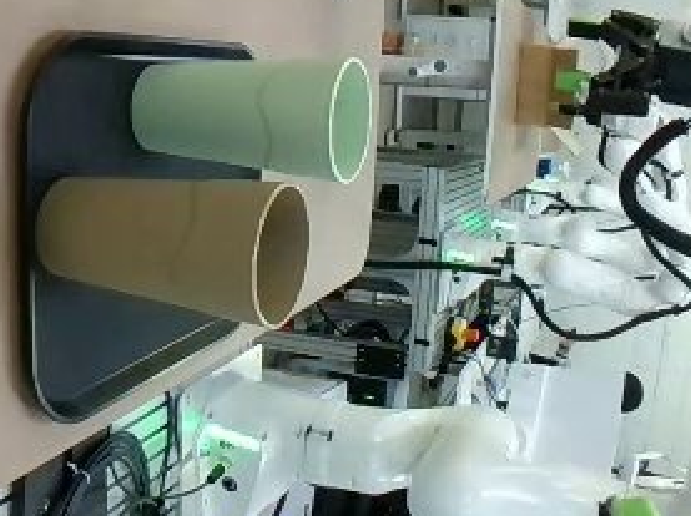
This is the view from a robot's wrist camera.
How far away from the viewer does the point at column 93, row 479 sit?
Close to 88.2 centimetres.

How far away from the viewer does the point at column 482, row 223 sit?
Close to 279.4 centimetres.

How far away from the viewer does the point at column 492, row 228 sit?
Close to 282.1 centimetres.

How far away from the viewer does the point at column 120, row 512 sit?
Close to 96.6 centimetres.

How far away from the viewer does the point at column 1, row 76 sit?
Close to 49.7 centimetres.

